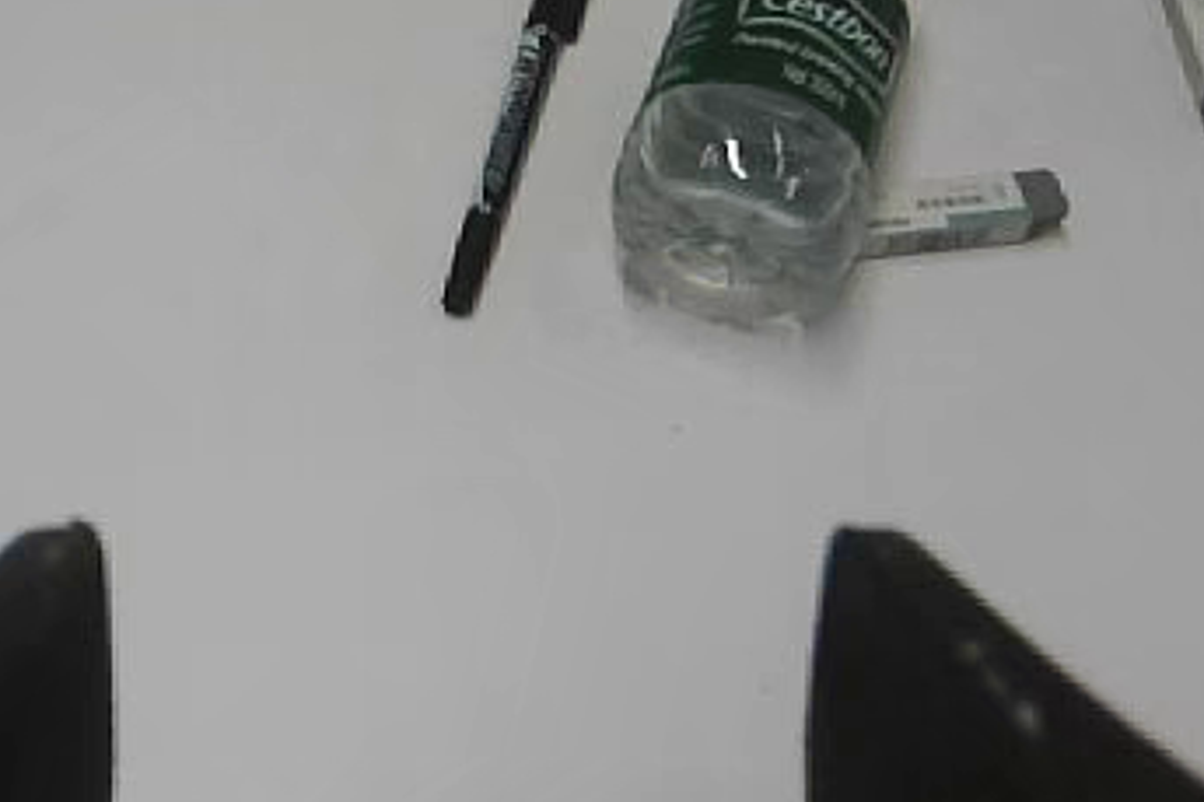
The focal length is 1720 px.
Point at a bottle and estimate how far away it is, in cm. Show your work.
Pixel: (747, 162)
Endpoints: (678, 18), (893, 79)
Size in the image = √((893 - 678)² + (79 - 18)²) = 223 px
True size ≈ 5.3 cm
Distance = focal length × true size / size in the image = 1720 × 5.3 / 223 = 40.9 cm
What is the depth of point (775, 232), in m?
0.390
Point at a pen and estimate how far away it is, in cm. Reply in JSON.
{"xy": [561, 5], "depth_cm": 47.7}
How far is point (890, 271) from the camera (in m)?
0.429
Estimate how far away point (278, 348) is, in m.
0.416
